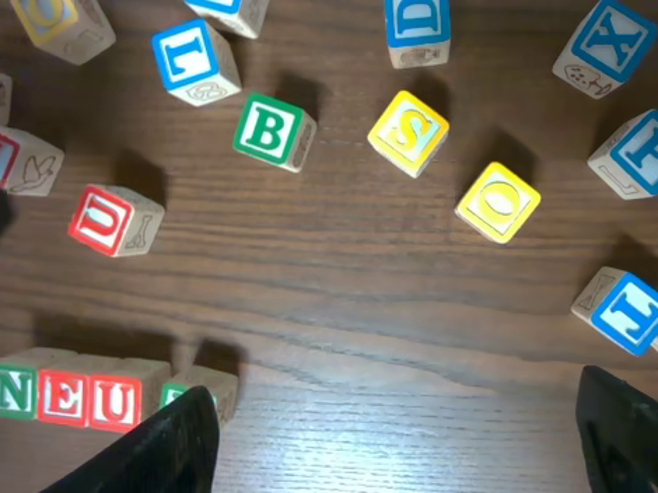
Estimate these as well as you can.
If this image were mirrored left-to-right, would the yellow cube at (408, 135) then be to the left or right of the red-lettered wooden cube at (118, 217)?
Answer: Left.
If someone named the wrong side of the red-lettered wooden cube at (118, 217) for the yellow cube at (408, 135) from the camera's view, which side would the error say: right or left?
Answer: Left.
